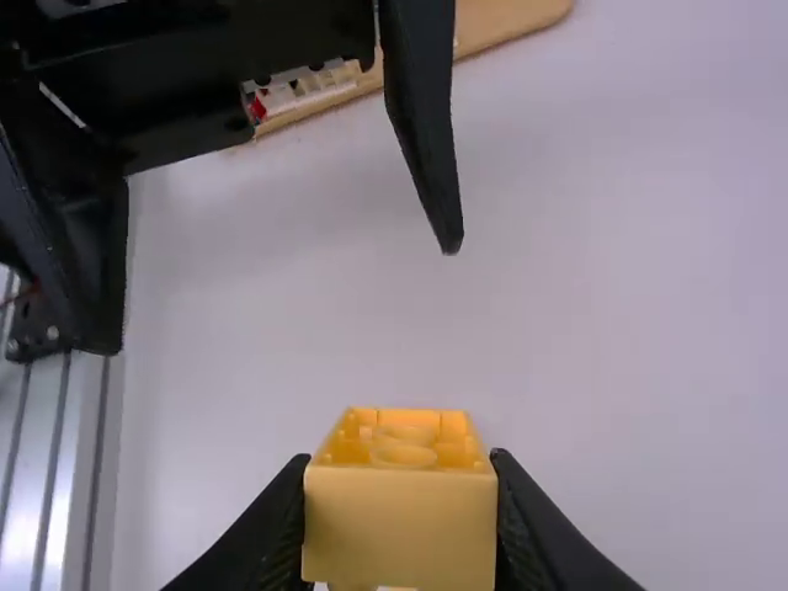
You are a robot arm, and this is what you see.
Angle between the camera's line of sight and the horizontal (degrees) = 61
